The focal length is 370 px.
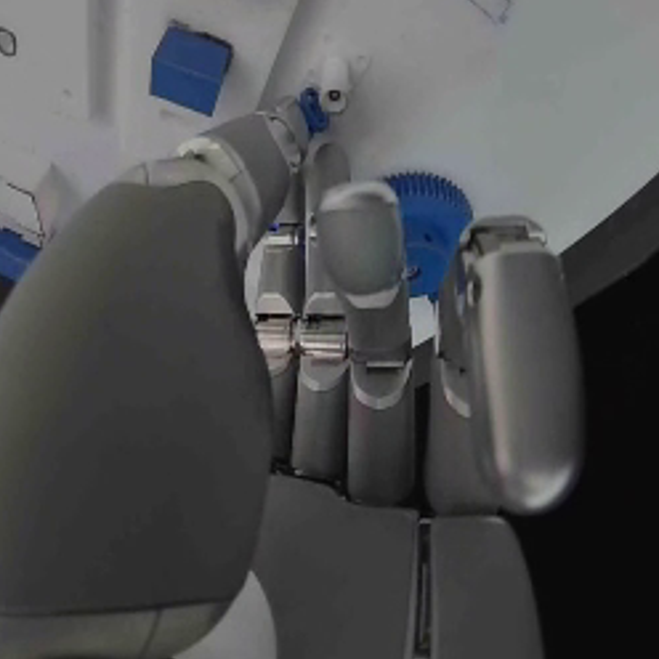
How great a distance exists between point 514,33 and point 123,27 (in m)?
0.134

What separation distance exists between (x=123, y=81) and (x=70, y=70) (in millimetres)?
22

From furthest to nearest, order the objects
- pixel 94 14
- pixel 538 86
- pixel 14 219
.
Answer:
1. pixel 14 219
2. pixel 538 86
3. pixel 94 14

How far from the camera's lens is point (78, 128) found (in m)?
0.125

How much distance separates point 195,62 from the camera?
87mm

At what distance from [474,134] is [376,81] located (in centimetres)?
4.3

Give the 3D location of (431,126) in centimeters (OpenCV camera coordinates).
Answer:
(4.1, -5.9, 12.7)

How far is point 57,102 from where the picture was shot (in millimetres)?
107

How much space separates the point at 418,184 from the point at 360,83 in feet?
0.137

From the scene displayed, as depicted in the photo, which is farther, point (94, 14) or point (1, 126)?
point (1, 126)

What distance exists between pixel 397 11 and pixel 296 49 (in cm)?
3.5

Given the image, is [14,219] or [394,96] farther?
[14,219]

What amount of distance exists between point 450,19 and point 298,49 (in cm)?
5.1

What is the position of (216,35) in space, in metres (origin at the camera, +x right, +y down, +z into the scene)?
(-0.032, -0.073, 0.093)

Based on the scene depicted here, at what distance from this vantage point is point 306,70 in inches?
4.37

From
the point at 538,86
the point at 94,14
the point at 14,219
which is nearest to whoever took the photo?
the point at 94,14

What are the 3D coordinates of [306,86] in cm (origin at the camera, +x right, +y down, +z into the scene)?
(-0.5, -6.8, 11.6)

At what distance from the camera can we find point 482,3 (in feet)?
0.298

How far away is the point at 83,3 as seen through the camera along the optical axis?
78 mm

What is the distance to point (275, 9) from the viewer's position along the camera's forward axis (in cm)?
8.7

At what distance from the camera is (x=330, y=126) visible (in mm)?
129

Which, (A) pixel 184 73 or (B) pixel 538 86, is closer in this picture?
(A) pixel 184 73

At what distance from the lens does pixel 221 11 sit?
0.286 ft
